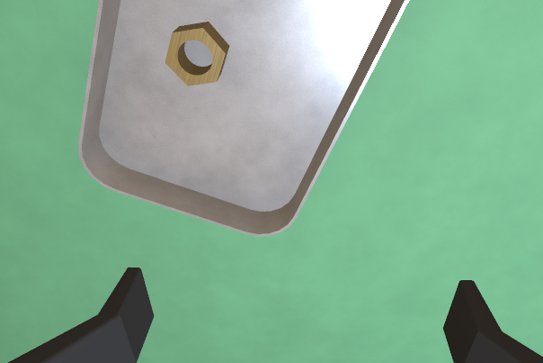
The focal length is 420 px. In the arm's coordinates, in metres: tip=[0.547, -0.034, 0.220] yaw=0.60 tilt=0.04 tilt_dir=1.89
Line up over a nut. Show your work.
Nut: pixel (182, 61)
Spot straight below the gripper: (301, 69)
Gap right in the picture: about -0.087 m
Gap up in the picture: about 0.007 m
Picture right, in the arm's axes = (cos(yaw), sin(yaw)) = (cos(0.60), sin(0.60)) = (0.825, 0.565)
Picture up, in the arm's axes = (-sin(yaw), cos(yaw)) = (-0.565, 0.825)
Move = gap right * picture right + gap up * picture up = -0.087 * (0.825, 0.565) + 0.007 * (-0.565, 0.825) = (-0.076, -0.043) m
Target = tip + move = (0.547, -0.034) + (-0.076, -0.043) = (0.471, -0.077) m
Distance to move = sqrt((-0.076)^2 + (-0.043)^2) = 0.087 m
Lined up before the move (within 0.02 m)? 0.087 >= 0.02, so no
